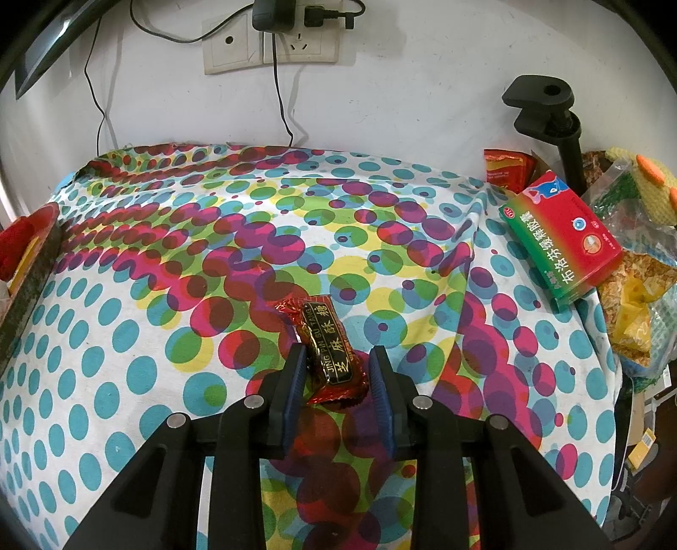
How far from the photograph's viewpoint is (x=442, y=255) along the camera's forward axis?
0.17 meters

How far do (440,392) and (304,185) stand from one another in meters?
0.20

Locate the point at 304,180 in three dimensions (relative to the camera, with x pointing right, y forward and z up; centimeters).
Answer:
(-3.3, 23.4, 10.3)

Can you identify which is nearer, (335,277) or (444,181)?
(335,277)

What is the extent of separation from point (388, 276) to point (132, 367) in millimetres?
169

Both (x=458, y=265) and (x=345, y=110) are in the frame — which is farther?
(x=345, y=110)

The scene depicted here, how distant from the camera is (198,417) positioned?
4.06 inches

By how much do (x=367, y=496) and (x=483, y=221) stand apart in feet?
0.73

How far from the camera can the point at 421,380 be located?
0.11 metres

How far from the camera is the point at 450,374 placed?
12.0 cm

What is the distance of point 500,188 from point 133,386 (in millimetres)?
365

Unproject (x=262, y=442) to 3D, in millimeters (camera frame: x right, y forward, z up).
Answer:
(-22, 65, -45)

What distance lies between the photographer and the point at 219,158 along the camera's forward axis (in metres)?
0.28

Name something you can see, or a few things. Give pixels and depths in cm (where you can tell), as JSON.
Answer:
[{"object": "black charger", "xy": [273, 15]}, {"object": "polka-dot cloth", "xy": [177, 270], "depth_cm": 16.2}, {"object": "yellow knitted toy", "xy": [647, 186]}, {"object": "red foil-wrapped candy", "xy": [330, 355], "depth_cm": 11.4}, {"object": "spotted cloth", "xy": [126, 338], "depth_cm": 12.6}, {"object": "medicine box", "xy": [562, 236]}]

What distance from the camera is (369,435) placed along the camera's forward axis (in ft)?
0.34

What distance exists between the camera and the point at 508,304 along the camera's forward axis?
0.15m

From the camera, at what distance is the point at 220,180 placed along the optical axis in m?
0.24

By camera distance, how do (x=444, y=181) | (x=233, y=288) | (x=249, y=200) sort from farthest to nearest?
(x=444, y=181)
(x=249, y=200)
(x=233, y=288)
